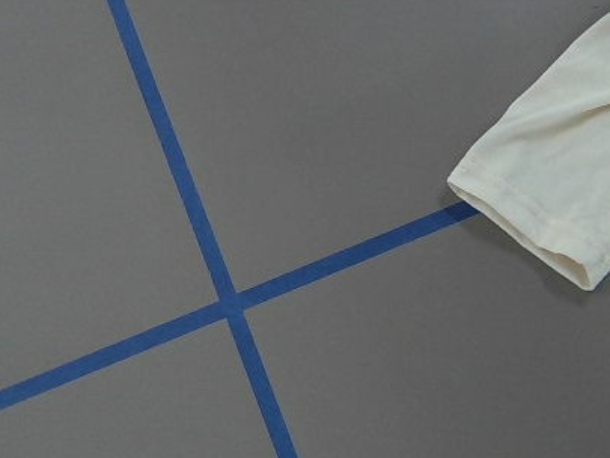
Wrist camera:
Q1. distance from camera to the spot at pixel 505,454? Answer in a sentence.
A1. It's roughly 0.370 m from the lens.

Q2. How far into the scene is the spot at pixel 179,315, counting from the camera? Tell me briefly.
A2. 0.389 m.

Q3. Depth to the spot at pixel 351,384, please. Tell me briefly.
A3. Around 0.379 m.

